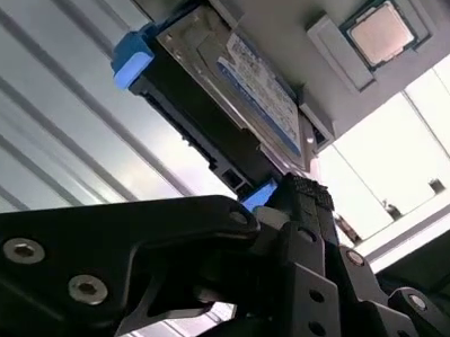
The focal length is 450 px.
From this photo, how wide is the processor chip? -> About 3.1cm.
